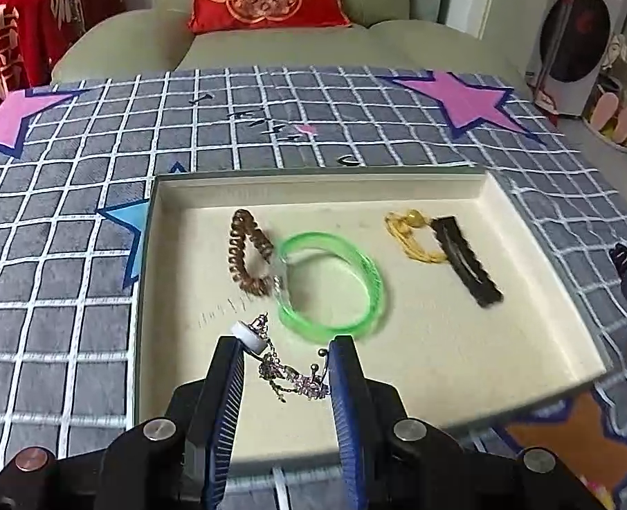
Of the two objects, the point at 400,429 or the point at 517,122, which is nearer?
the point at 400,429

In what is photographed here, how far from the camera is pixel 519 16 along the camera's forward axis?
3.669 ft

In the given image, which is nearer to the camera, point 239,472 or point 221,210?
point 239,472

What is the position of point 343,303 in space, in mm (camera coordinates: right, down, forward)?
(20, 32, 281)

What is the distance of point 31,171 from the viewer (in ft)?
1.11

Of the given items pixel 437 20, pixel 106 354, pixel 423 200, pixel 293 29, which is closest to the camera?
pixel 106 354

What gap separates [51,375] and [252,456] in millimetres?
131

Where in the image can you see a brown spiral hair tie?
(248,261)

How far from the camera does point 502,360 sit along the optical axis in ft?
0.86

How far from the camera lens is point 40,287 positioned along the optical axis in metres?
0.26

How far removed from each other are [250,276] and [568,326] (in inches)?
9.19

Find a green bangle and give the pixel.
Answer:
(338,285)

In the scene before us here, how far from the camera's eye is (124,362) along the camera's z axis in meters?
0.23

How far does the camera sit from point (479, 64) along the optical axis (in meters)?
0.80

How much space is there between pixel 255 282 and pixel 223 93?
0.29 m

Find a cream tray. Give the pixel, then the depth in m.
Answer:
[545,265], 0.298 m

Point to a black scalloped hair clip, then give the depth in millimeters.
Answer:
[469,261], 312 millimeters

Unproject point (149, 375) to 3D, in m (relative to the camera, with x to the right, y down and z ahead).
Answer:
(-0.088, 0.066, 0.212)

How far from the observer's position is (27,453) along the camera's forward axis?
60mm

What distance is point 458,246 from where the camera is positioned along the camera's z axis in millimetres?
318

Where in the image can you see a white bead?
(250, 338)

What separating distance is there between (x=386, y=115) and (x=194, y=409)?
17.62 inches
